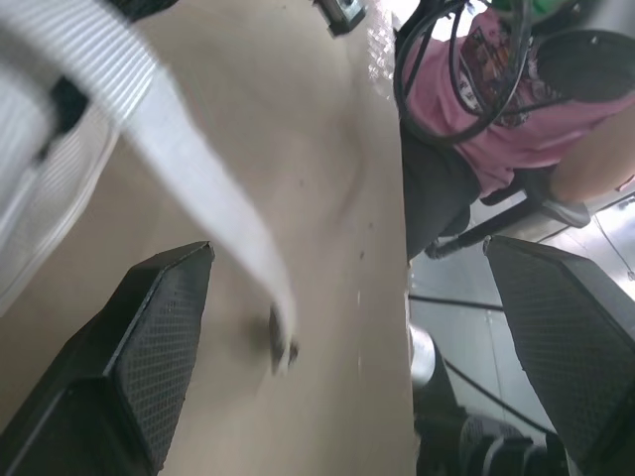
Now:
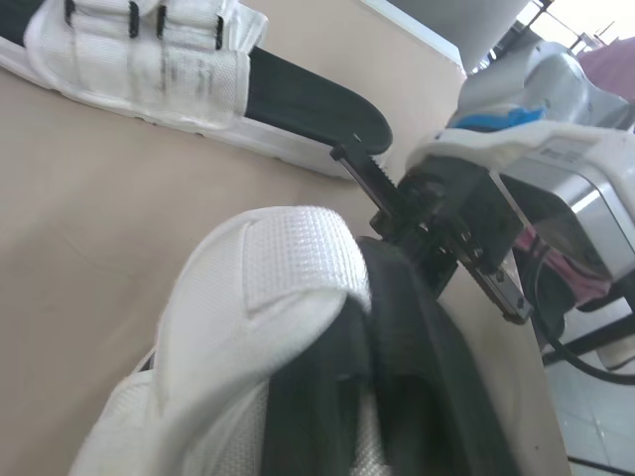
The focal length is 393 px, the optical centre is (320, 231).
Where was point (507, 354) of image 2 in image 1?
[355, 135]
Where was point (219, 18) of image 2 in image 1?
out of view
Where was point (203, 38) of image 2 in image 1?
out of view
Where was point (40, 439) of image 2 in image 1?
out of view
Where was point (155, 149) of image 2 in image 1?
out of view
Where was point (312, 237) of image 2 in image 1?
moved
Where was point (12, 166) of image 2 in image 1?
out of view
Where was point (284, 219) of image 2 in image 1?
moved
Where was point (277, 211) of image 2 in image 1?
moved
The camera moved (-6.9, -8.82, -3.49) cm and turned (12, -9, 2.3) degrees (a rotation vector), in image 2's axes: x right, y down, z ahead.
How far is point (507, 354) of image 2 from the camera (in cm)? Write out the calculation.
Same point in image 1: (355, 135)
Lens distortion: small
With the camera's turn undone = (355, 135) rotated by (-12, 9, -2.3) degrees = (415, 215)
Shift in y = 215 − 354 = -139 px
Pixels from centre = 215 − 231 = -16 px
Depth = (focal length × move down − pixels from centre × move ahead) ÷ shift = (393 × (-8.82) − (-16) × (-3.49)) ÷ (-139) = (-3466.26 − 55.84) ÷ (-139) = -3522.1 ÷ (-139) = 25.3 cm
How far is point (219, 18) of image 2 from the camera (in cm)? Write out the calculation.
Same point in image 1: out of view, so can't triangulate
Depth ≈ 19.2 cm
